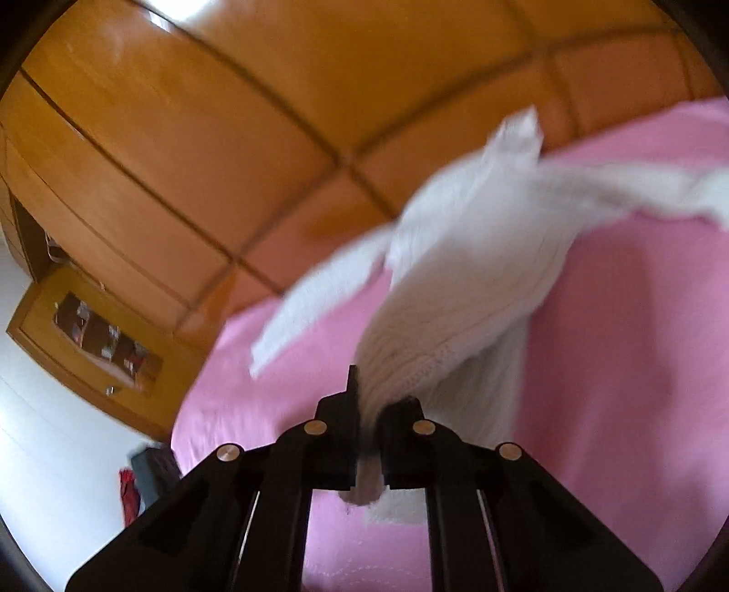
(1) Please compute the straight-line distance between point (242, 426) and point (218, 196). (Unit: centimeters) Round it.
Solution: 47 cm
(2) How far back from the lens is point (249, 111) (centimeters)? Round it.
Solution: 36 cm
(3) Distance of point (218, 196) from the lens (centimeters)? Round it.
Solution: 51 cm
(4) Estimate the distance from the camera to point (242, 426). (Unit: centimeters) Round it.
Solution: 47 cm
(5) If I drew a straight line from point (371, 209) to point (258, 110), how long would it be (centimeters)? Round it.
Solution: 28 cm
(6) Depth check: which is nearer the camera, point (371, 209) or point (305, 141)?
Solution: point (305, 141)
